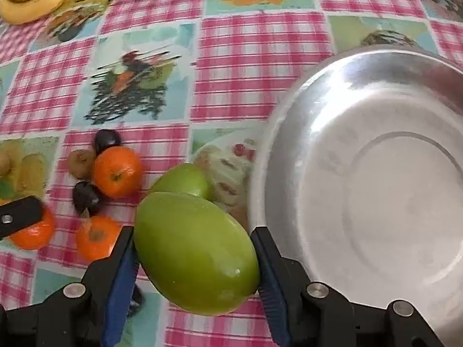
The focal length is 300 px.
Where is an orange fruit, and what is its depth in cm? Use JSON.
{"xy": [116, 173], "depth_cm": 20.3}
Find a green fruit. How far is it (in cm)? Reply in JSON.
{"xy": [194, 250], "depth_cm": 9.1}
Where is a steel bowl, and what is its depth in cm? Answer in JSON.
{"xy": [394, 178], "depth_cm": 17.8}
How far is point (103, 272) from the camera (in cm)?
8.4
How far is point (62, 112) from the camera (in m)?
0.28
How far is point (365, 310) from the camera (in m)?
0.07
